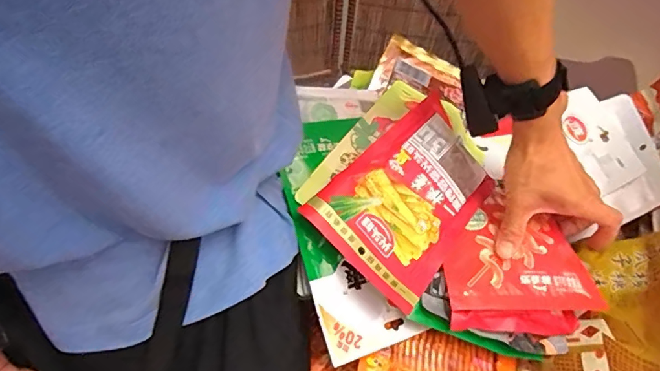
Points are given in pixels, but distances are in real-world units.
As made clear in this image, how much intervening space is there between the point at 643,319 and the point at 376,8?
0.882 m

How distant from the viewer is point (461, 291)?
1.566 ft

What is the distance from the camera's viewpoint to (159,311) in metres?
0.424

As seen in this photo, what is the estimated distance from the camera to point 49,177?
0.935 ft

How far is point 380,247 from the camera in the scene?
1.555 ft

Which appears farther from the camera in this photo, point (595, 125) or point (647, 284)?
point (595, 125)

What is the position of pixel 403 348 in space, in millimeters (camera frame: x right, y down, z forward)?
(74, 165, 487)

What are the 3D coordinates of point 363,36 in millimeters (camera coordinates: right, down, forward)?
(83, -372, 1203)

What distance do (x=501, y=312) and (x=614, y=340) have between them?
0.106 metres

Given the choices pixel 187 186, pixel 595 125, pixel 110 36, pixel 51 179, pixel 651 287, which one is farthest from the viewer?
pixel 595 125

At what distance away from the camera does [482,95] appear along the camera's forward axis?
19.10 inches

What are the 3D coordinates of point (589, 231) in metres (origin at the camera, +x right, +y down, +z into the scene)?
(0.286, 0.050, 0.532)

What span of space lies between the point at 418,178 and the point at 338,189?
0.299 feet

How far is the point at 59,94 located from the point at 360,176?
303mm

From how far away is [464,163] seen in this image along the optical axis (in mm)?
544

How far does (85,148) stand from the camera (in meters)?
0.267

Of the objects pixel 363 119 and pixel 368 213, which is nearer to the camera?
pixel 368 213

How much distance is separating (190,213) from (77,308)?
0.142 m

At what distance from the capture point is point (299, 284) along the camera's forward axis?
1.617 feet

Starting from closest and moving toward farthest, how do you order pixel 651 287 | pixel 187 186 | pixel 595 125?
pixel 187 186 → pixel 651 287 → pixel 595 125

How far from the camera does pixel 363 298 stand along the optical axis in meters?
0.489

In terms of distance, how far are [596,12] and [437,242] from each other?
0.715 meters

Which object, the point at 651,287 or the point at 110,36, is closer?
the point at 110,36
